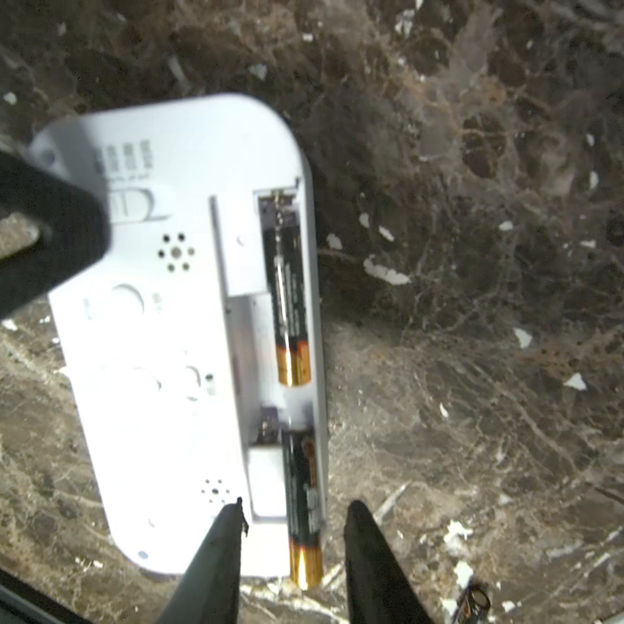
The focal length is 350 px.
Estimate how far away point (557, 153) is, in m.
0.118
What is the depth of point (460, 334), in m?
0.137
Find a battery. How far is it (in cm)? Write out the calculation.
Location: (298, 438)
Opposite edges: (298, 429), (308, 588)
Size in the image = √((308 - 298)² + (588 - 429)²) = 159 px
True size ≈ 4.8 cm
Depth = focal length · true size / size in the image = 350 · 4.8 / 159 = 10.6 cm
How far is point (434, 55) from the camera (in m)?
0.114
